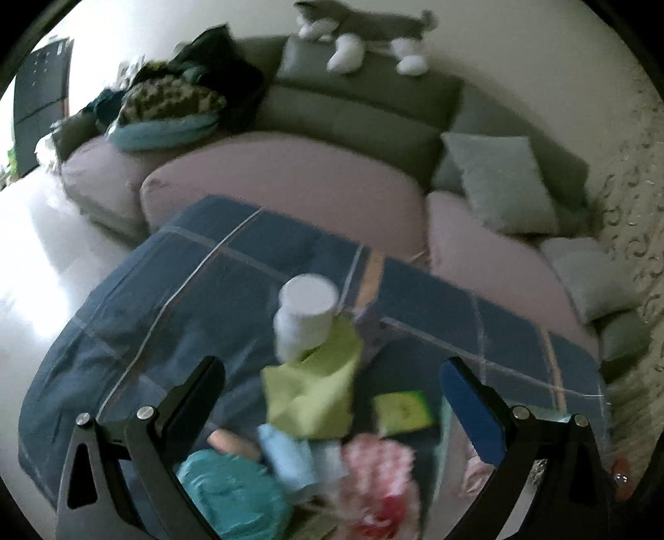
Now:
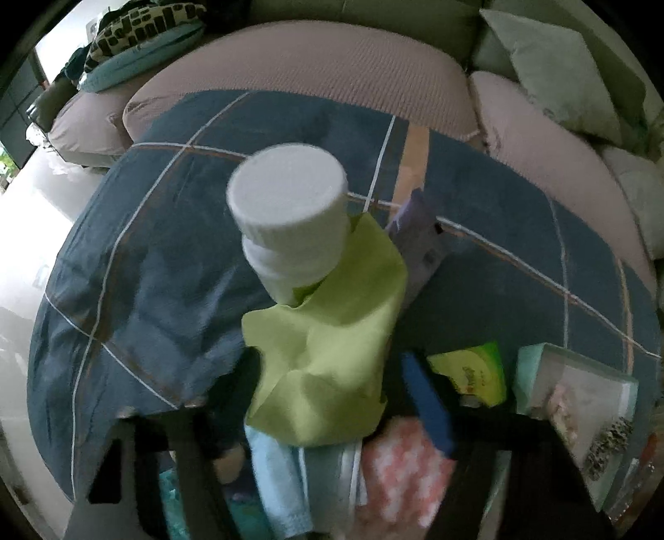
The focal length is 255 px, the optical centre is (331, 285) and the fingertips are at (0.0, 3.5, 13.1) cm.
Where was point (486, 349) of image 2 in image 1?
[416, 394]
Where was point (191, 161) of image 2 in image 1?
[222, 259]
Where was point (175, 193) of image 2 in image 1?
[213, 280]
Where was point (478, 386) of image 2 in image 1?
[411, 415]
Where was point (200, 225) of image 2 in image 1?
[230, 307]
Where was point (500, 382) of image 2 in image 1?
[426, 413]
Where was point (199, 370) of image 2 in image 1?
[230, 399]
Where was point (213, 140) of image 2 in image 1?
[237, 246]
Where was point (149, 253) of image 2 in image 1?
[192, 318]
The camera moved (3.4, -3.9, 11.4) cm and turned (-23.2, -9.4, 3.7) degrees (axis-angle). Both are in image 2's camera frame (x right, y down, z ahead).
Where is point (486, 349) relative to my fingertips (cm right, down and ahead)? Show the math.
Same point in image 1: (416, 394)
Lens distortion: too large to triangulate
Depth by eye ~ 15.1 cm
Right of the camera ~ 10.9 cm
Down from the camera ~ 4.5 cm
From the fingertips = (right, down, depth) - fingertips = (10.9, 4.5, 15.1) - (0.0, 3.5, 13.1) = (10.9, 1.0, 2.0) cm
Would closing now pinch that exact spot? no
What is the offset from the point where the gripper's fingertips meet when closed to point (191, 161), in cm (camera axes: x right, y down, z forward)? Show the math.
Same point in image 1: (222, 259)
Lens distortion: too large to triangulate
Depth by eye ~ 20.6 cm
Right of the camera ~ -14.0 cm
Down from the camera ~ -12.5 cm
From the fingertips = (right, down, depth) - fingertips = (-14.0, -12.5, 20.6) - (0.0, 3.5, 13.1) = (-14.0, -16.0, 7.5) cm
Would closing now pinch that exact spot? no
